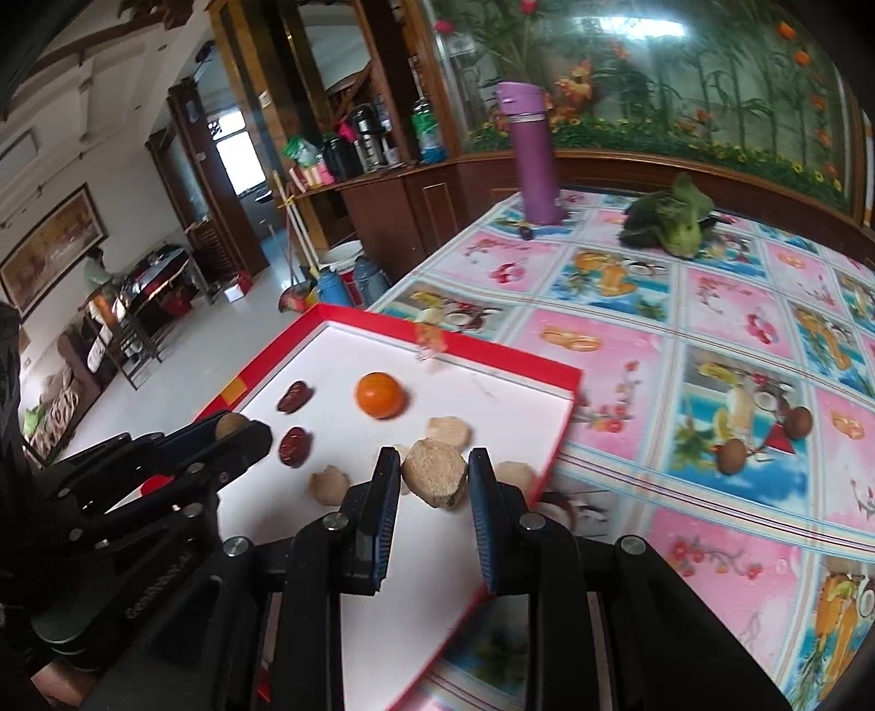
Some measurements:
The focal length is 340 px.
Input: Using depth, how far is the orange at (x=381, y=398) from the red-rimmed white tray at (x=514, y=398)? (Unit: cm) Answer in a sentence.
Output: They're about 9.2 centimeters apart.
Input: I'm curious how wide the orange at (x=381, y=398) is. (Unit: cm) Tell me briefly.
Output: 3.5 centimeters wide.
